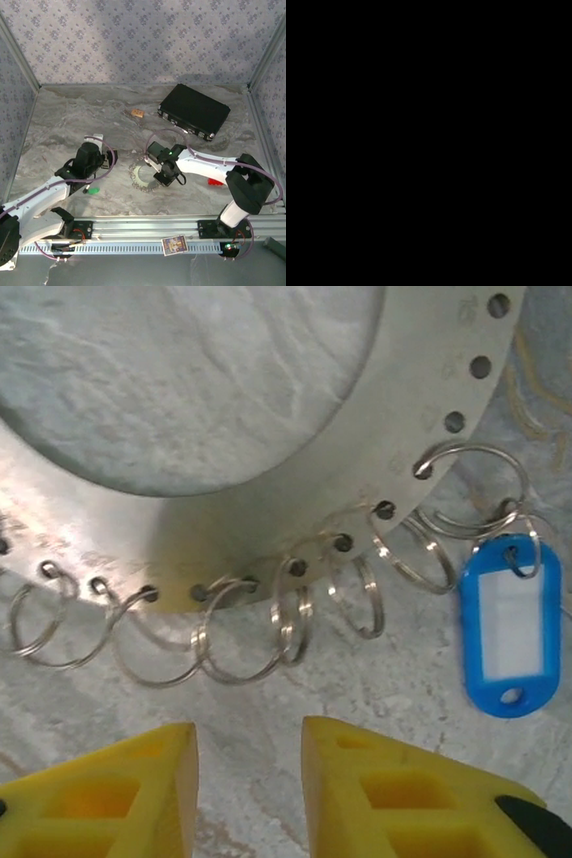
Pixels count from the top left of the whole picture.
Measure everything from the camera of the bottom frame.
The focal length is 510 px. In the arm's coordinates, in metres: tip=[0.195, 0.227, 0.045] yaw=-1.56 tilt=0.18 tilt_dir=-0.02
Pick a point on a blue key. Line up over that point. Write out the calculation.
Blue key: pixel (508, 624)
Spot straight below the gripper: (248, 660)
Gap right in the picture ≈ 0.062 m
Gap up in the picture ≈ 0.008 m
Picture right, in the arm's axes = (cos(yaw), sin(yaw)) = (cos(-1.56), sin(-1.56)) = (0.011, -1.000)
Picture up, in the arm's axes = (-sin(yaw), cos(yaw)) = (1.000, 0.011)
Move = gap right × picture right + gap up × picture up = 0.062 × (0.011, -1.000) + 0.008 × (1.000, 0.011) = (0.009, -0.062) m
Target = tip + move = (0.195, 0.227) + (0.009, -0.062) = (0.204, 0.165) m
Distance to move = √(0.009² + (-0.062)²) = 0.063 m
Lined up before moving (within 0.02 m)? 0.063 ≥ 0.02, so no
